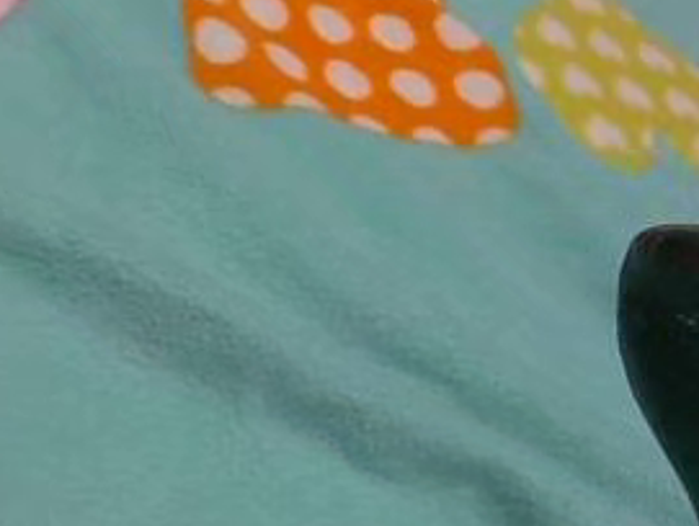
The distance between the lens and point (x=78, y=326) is 280 mm.
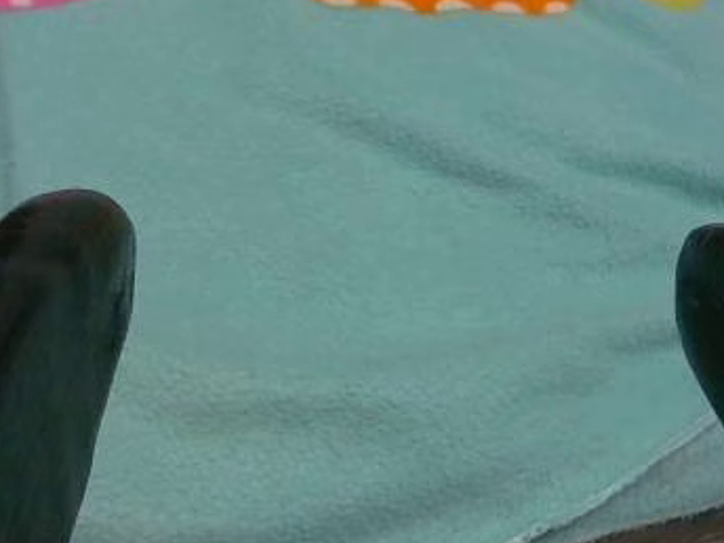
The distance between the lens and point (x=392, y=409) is 269 mm.
